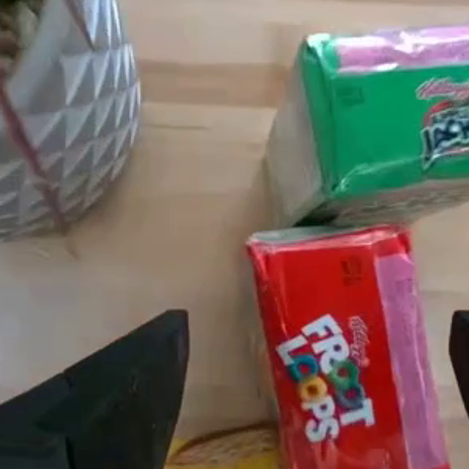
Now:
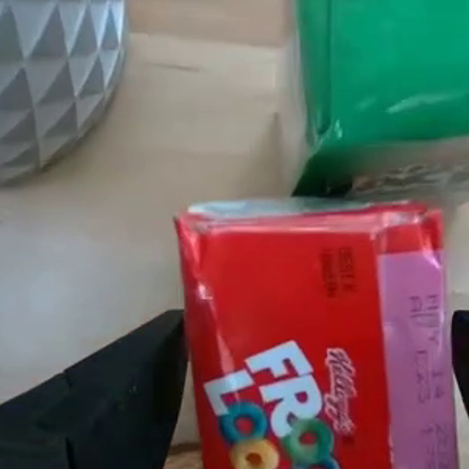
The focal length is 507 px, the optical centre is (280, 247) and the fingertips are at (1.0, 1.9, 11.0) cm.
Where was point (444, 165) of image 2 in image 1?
[403, 198]
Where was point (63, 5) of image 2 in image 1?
[98, 103]
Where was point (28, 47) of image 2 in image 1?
[70, 139]
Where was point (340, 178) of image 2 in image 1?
[335, 211]
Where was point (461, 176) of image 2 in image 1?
[414, 203]
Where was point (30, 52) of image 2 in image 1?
[71, 142]
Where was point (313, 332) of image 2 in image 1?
[339, 308]
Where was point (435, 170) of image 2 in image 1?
[396, 201]
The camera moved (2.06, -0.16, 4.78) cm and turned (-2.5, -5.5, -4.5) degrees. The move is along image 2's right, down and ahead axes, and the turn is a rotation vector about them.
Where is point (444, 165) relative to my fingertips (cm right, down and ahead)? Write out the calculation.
In image 1: (403, 198)
Lens distortion: small
Corrected for the turn = (403, 198) rotated by (2.5, 5.5, 4.5) degrees = (461, 186)
Parallax in y = 186 - 165 = 21 px
Pixels from centre = 186 - 247 = -61 px
Depth = (focal length * move down - pixels from centre * move ahead) / parallax = (507 * (-0.16) - (-61) * 4.78) / 21 = (-81.12 - (-291.58)) / 21 = 210.46 / 21 = 10.0 cm
Right of the camera = (x - centre x) * depth / focal length = (444 - 280) * 10.0 / 507 = 3.2 cm
Down from the camera = (y - centre y) * depth / focal length = (165 - 247) * 10.0 / 507 = -1.6 cm
From the fingertips = (right, down, depth) - fingertips = (3.2, -1.6, 10.0) - (1.0, 1.9, 11.0) = (2.2, -3.5, -1.0) cm
Would closing now pinch that exact spot? no
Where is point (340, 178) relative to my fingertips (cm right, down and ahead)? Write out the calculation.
In image 1: (335, 211)
Lens distortion: small
Corrected for the turn = (335, 211) rotated by (2.5, 5.5, 4.5) degrees = (389, 194)
Parallax in x = 389 - 340 = 49 px
Pixels from centre = 389 - 280 = 109 px
Depth = (focal length * move right - pixels from centre * move ahead) / parallax = (507 * 2.06 - 109 * 4.78) / 49 = (1044.42 - 521.02) / 49 = 523.4 / 49 = 10.7 cm
Right of the camera = (x - centre x) * depth / focal length = (340 - 280) * 10.7 / 507 = 1.3 cm
Down from the camera = (y - centre y) * depth / focal length = (178 - 247) * 10.7 / 507 = -1.5 cm
From the fingertips = (right, down, depth) - fingertips = (1.3, -1.5, 10.7) - (1.0, 1.9, 11.0) = (0.3, -3.4, -0.3) cm
Would closing now pinch that exact spot? no
